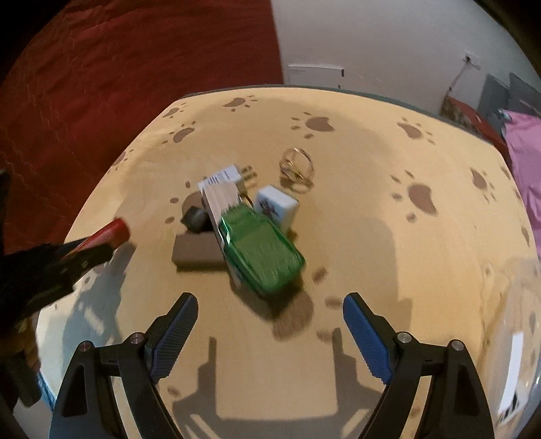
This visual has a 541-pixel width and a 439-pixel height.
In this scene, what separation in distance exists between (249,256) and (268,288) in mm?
24

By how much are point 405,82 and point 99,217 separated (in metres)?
1.715

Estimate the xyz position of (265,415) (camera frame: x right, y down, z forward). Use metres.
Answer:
(-0.005, 0.132, 0.114)

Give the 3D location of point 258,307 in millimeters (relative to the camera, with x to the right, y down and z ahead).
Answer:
(-10, 53, 156)

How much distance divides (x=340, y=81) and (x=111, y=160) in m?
1.507

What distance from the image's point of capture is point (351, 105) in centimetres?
27.4

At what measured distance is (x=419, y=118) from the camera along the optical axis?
0.249 meters

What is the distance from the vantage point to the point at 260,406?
0.388ft

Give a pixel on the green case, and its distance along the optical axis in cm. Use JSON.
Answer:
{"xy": [262, 256], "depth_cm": 13.6}

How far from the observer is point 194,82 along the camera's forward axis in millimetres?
469

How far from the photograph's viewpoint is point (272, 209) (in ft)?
0.505

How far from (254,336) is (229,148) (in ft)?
0.737

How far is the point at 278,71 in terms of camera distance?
3.585ft

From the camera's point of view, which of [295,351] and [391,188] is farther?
[391,188]

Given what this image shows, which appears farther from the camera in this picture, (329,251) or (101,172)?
(101,172)

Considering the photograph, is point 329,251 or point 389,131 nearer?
point 329,251

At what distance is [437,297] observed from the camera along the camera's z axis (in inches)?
5.23

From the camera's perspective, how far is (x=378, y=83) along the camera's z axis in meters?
1.019
